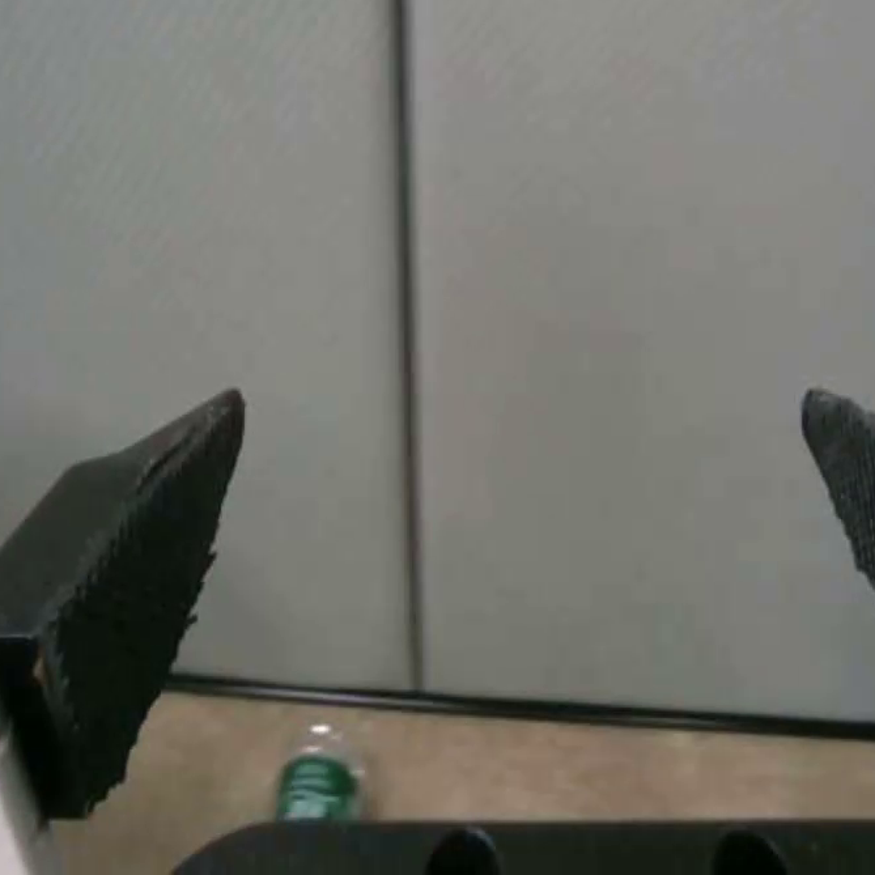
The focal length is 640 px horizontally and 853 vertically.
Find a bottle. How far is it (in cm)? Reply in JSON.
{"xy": [322, 774], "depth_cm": 43.0}
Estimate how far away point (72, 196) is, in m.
0.34
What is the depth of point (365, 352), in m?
0.37
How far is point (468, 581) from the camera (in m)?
0.45
